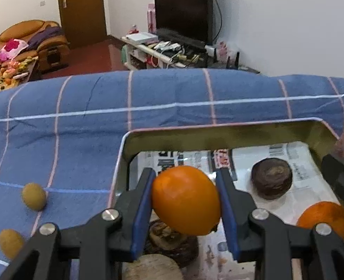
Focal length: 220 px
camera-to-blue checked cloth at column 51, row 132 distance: 22 cm
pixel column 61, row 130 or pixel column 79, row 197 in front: pixel column 79, row 197
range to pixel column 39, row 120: 23 cm
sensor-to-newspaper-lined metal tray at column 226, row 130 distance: 19 cm
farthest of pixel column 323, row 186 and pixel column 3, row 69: pixel column 3, row 69
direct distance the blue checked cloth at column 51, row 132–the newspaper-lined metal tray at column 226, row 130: 19 cm
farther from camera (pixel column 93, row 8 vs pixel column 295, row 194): pixel column 93, row 8
